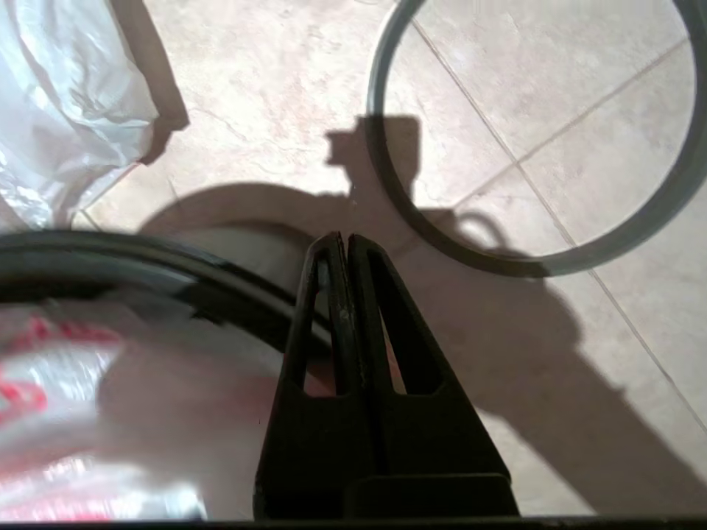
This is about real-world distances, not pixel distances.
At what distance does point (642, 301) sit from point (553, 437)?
136 millimetres

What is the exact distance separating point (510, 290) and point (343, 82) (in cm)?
20.6

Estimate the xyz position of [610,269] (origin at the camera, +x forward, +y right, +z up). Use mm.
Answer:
(386, 198, -4)

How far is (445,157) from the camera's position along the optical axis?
0.35m

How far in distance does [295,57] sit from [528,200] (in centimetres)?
20.0

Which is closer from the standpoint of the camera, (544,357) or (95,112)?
(95,112)

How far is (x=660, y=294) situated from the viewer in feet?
1.28

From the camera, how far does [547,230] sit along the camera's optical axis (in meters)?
0.38

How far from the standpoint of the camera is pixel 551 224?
14.71 inches

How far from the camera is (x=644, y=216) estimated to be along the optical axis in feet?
1.23

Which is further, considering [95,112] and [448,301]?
[448,301]

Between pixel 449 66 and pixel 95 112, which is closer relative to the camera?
pixel 95 112

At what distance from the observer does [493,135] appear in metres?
0.35

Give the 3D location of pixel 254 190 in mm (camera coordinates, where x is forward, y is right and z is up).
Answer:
(364, -78, 58)

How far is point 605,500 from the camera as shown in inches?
17.35

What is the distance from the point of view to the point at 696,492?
440mm

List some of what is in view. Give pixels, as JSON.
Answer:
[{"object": "grey ring", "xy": [683, 177]}]

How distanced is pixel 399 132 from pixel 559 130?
0.368 feet
